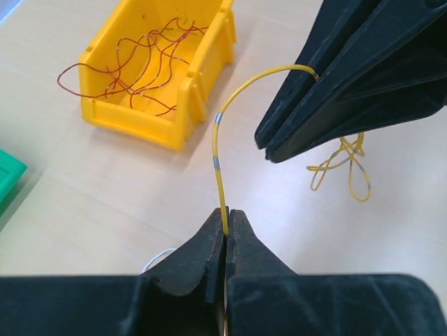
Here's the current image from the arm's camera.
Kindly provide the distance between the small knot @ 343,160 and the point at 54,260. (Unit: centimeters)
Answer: 31.1
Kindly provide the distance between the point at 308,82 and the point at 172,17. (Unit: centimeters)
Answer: 34.9
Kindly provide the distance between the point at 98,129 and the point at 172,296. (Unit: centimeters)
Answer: 38.9
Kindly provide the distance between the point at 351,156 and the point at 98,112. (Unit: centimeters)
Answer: 26.5
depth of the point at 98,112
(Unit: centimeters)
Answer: 36.4
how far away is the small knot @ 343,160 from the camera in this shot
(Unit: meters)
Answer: 0.350
